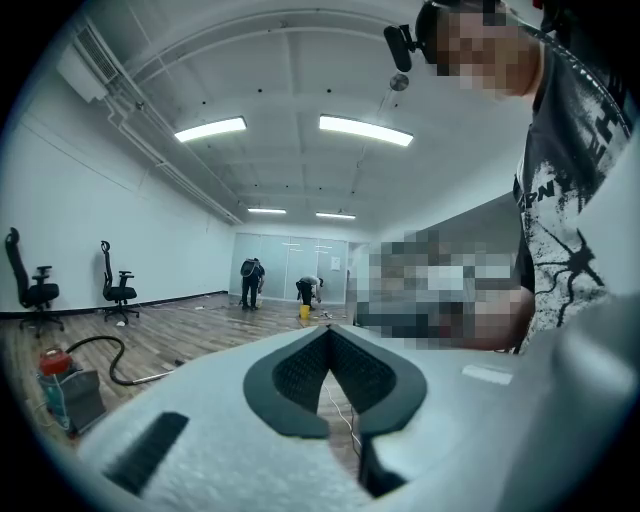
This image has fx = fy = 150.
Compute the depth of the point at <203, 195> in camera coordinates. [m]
About 2.965m from the camera.
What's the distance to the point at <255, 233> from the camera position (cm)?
Around 518.9cm.
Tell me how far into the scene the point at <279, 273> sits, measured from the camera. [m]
Estimated at 5.050m.
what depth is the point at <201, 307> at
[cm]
I'd say 274.8cm.
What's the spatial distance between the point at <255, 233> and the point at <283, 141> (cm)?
~339.0cm
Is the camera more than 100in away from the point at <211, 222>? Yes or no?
yes
